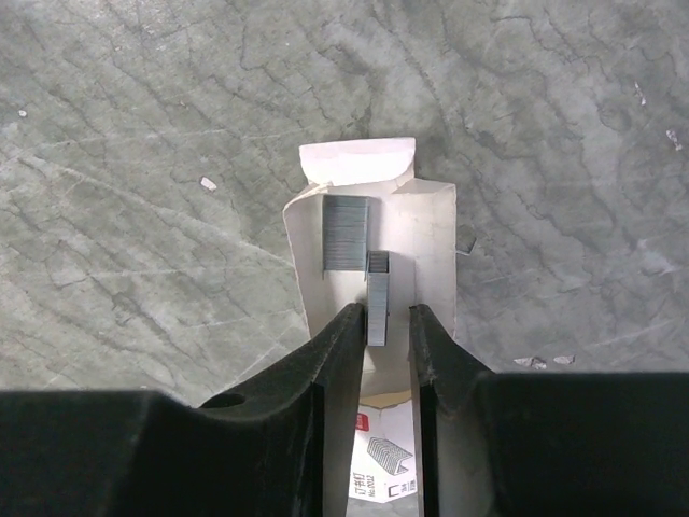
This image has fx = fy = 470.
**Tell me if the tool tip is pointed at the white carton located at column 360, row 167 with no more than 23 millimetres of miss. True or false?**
false

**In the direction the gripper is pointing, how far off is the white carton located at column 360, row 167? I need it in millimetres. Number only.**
16

